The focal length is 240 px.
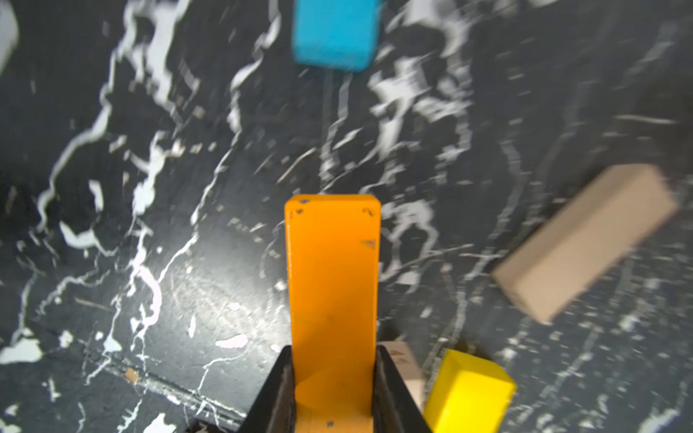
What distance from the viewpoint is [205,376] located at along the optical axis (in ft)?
0.402

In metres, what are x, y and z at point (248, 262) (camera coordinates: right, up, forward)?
(-0.042, -0.019, 0.115)

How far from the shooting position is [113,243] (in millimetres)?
110

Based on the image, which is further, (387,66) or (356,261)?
(387,66)

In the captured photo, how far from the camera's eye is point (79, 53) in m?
0.098

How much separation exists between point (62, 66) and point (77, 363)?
4.95 inches

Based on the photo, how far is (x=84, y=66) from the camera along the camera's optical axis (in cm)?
9.9

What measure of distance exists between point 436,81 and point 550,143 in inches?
2.45

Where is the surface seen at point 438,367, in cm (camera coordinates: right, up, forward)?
(5.5, -7.4, 13.0)

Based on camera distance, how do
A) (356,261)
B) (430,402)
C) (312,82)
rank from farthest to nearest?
1. (430,402)
2. (312,82)
3. (356,261)

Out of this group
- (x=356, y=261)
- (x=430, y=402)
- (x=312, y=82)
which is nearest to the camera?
(x=356, y=261)

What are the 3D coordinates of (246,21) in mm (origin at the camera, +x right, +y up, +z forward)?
(-37, 76, 100)

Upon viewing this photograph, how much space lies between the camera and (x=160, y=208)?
4.30 inches

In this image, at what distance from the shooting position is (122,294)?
0.114 m

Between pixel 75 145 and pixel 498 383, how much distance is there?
21.4 centimetres

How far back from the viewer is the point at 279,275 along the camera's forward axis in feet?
0.383

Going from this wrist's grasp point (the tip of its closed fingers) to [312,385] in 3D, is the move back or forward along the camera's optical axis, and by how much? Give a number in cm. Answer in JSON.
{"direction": "back", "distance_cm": 1.8}

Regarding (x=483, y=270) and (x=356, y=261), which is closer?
(x=356, y=261)

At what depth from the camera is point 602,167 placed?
0.118m

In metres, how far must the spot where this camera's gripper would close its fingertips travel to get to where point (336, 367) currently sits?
0.021

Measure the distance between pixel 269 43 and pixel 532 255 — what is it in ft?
0.481

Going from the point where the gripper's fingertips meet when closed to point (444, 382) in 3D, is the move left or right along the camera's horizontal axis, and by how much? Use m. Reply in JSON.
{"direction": "right", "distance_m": 0.054}

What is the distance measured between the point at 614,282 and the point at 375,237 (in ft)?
0.496

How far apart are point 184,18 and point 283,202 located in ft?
0.261

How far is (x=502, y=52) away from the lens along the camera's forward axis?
0.107 meters

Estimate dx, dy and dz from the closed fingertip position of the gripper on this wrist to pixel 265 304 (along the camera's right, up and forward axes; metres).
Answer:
(-0.035, 0.012, 0.023)
